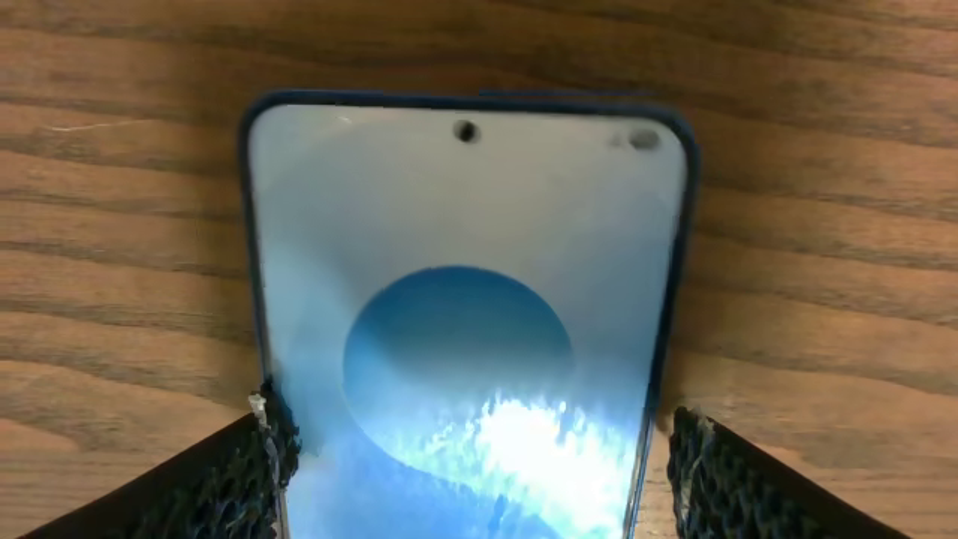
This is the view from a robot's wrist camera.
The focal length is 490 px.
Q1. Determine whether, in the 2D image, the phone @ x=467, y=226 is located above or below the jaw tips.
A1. In the 2D image, the phone @ x=467, y=226 is above the jaw tips.

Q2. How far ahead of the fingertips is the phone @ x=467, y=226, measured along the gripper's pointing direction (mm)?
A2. Approx. 9 mm.

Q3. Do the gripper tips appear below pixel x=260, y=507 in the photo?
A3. No.

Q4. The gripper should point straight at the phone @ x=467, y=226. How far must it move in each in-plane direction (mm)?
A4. Correction is 2 mm to the left and 41 mm up.

